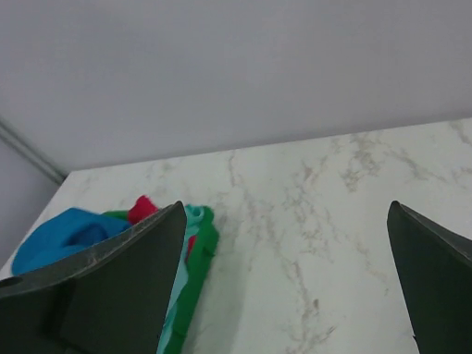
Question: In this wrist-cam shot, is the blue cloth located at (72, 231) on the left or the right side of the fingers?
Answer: left

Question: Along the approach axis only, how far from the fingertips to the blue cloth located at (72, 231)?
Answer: 16.2 centimeters

